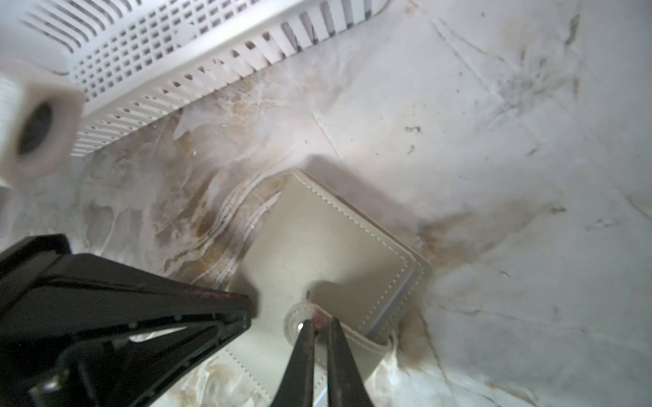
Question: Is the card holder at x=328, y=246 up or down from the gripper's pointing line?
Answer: up

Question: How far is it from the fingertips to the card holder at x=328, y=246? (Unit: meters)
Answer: 0.034 m

